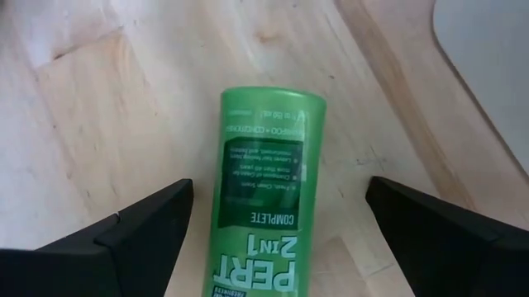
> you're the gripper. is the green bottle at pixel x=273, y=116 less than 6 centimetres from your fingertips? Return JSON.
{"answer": true}
